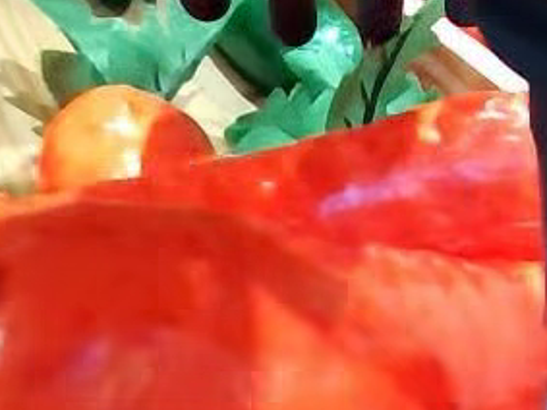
Judging by eye, the carrots at <209, 368> are 7.3 centimetres from the camera.
The surface at <93, 227> appears at a camera distance of 8.0 centimetres.
The surface at <215, 385> sits 7.3 centimetres from the camera.
The camera depth at the surface at <145, 260> is 7.8 centimetres.
The depth of the surface at <221, 304> is 7.6 centimetres.
